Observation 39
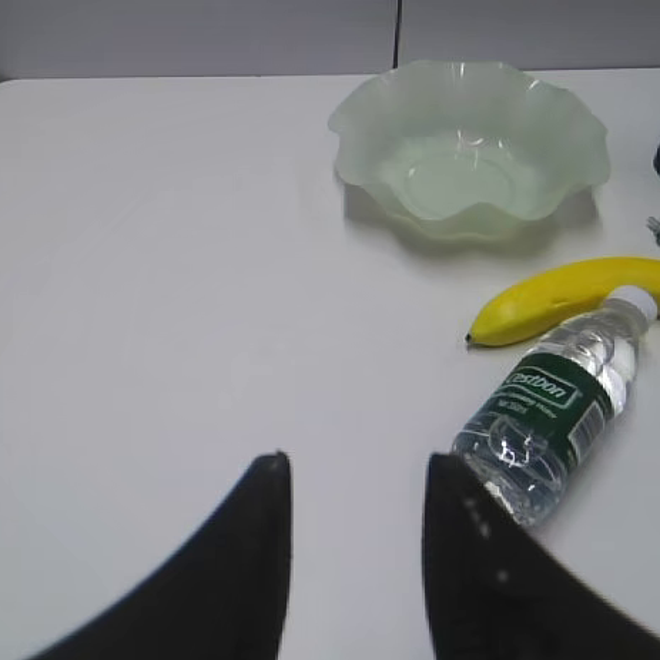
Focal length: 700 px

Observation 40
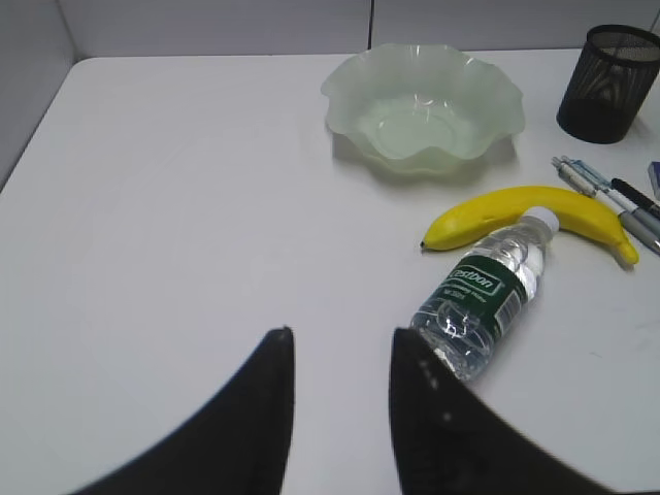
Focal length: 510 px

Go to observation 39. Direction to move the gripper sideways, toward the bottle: right.
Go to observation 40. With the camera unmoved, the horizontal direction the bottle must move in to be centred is left.
